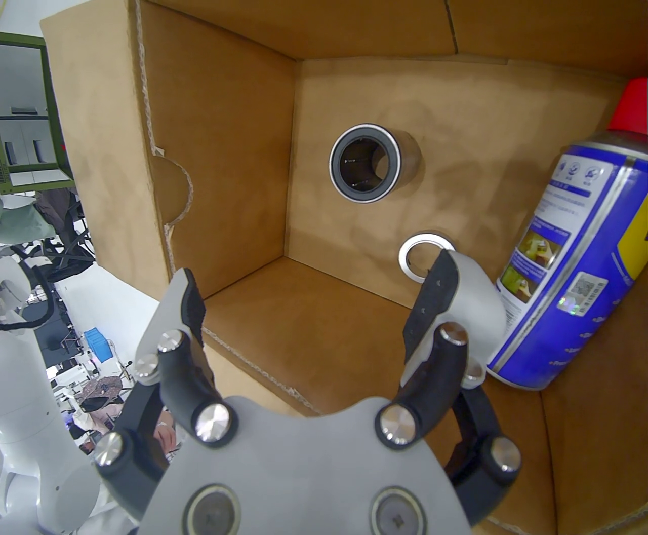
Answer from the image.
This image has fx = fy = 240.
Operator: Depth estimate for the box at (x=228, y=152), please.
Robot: 8 inches
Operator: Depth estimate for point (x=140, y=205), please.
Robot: 7 inches
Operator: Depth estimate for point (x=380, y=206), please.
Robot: 9 inches
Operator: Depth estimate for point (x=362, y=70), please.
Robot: 8 inches
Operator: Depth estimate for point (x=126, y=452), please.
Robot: 2 inches
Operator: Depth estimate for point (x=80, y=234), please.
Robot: 82 inches
